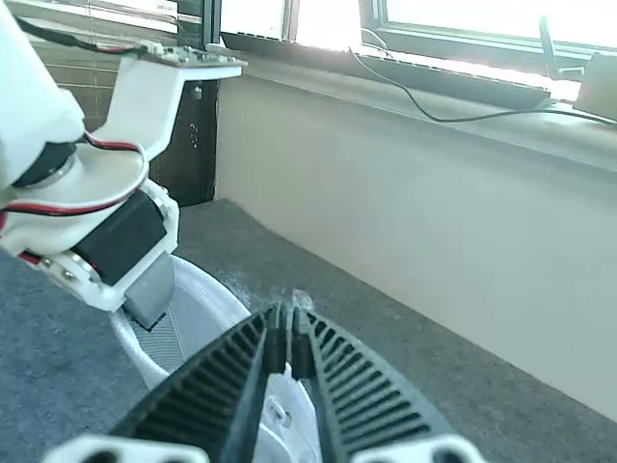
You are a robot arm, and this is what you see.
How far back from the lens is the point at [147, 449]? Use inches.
2.8 in
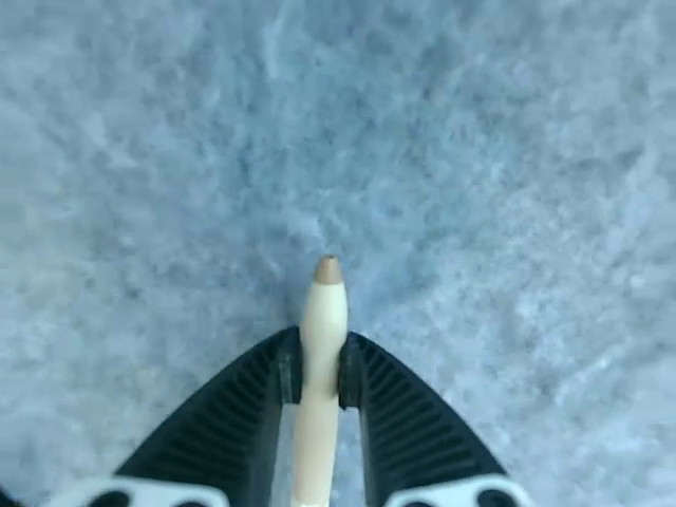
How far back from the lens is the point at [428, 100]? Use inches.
4.0 in
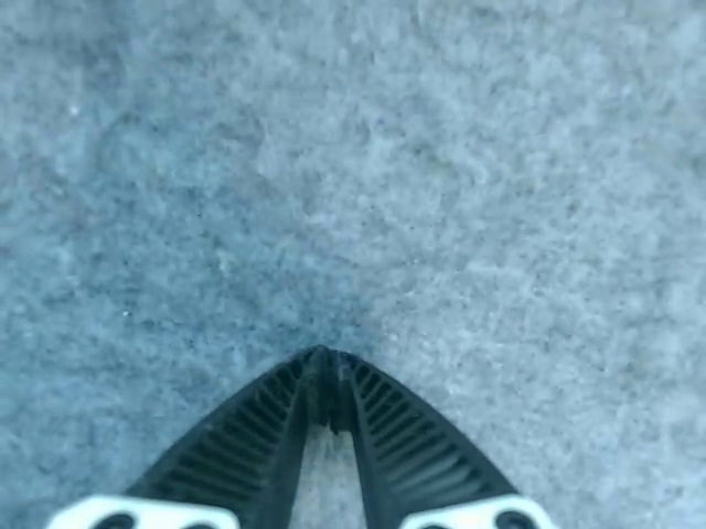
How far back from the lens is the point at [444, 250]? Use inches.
5.4 in
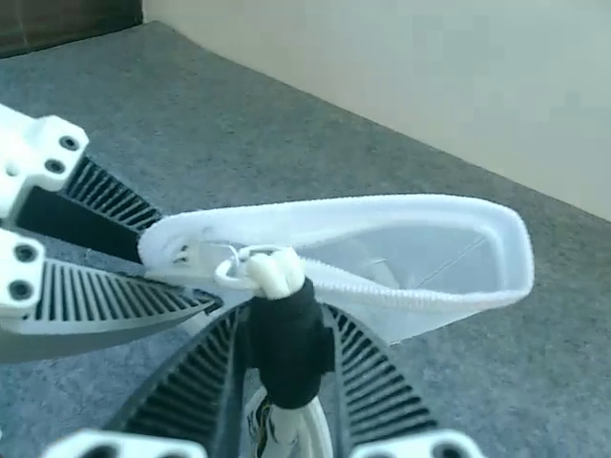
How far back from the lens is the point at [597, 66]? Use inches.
16.6 in
